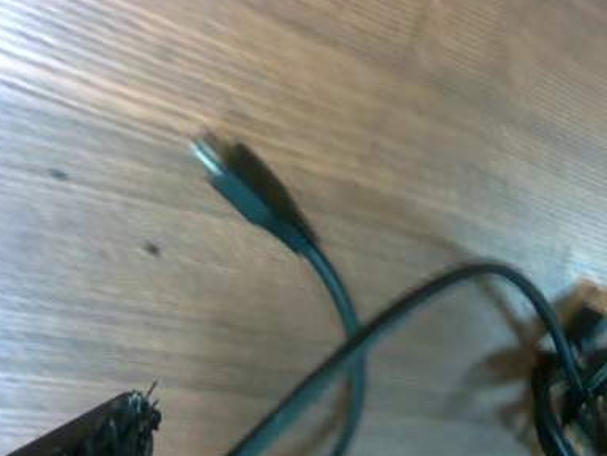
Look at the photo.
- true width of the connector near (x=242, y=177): 0.7 inches
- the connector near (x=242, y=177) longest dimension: 2.1 inches
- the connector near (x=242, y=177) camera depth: 6.9 inches
